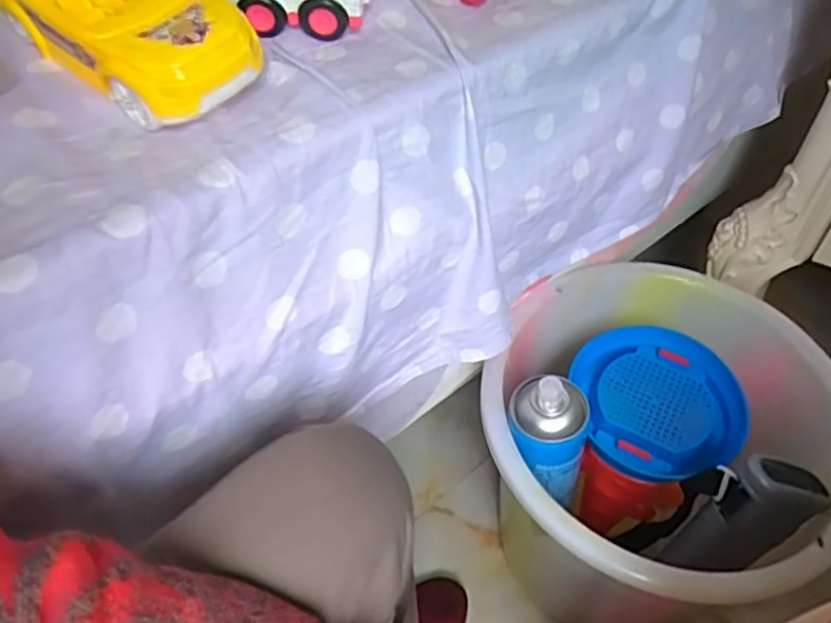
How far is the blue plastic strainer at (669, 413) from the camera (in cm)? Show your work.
Opposite edges: (570, 381), (737, 381)
Real size ≈ 15.5 cm
Size in the image = 737 - 570 = 167 px
Focal length ≈ 670 px
Depth = focal length · real size / size in the image = 670 · 15.5 / 167 = 62.2 cm
